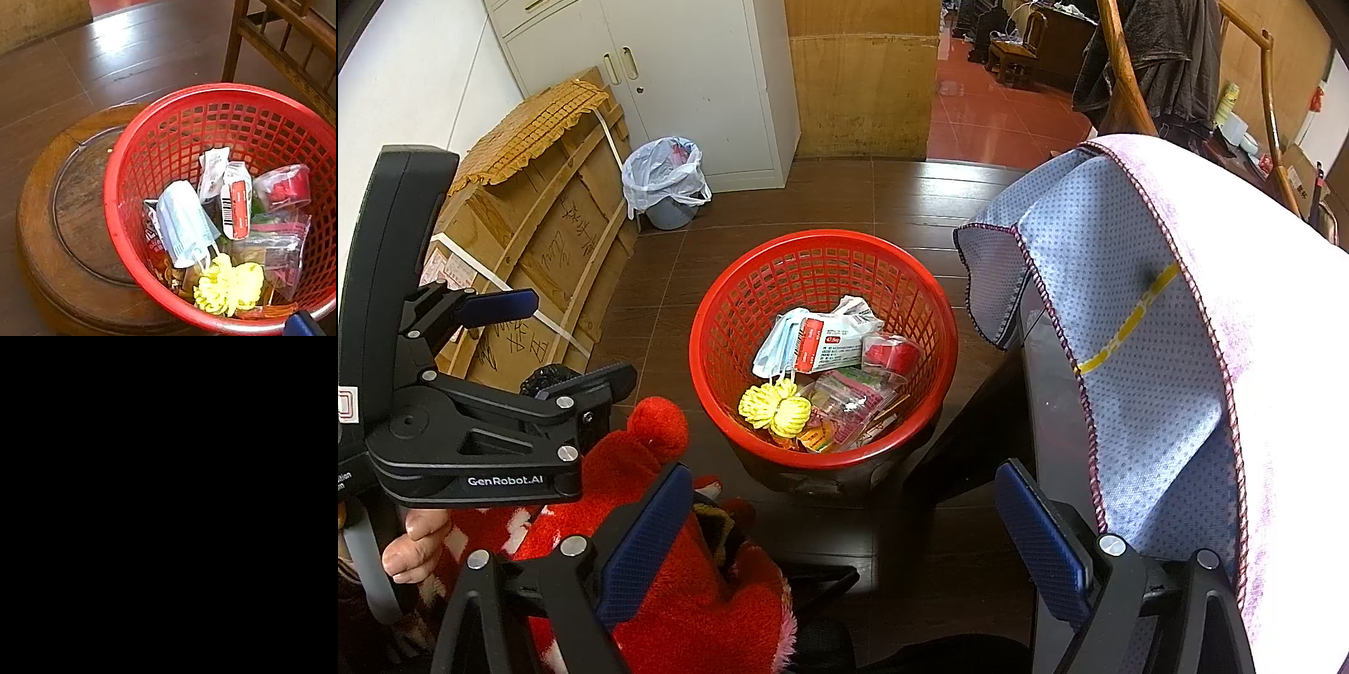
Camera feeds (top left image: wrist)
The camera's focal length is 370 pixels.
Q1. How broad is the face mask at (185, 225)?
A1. 42 mm.

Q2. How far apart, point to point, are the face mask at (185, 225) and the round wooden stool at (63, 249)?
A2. 185 mm.

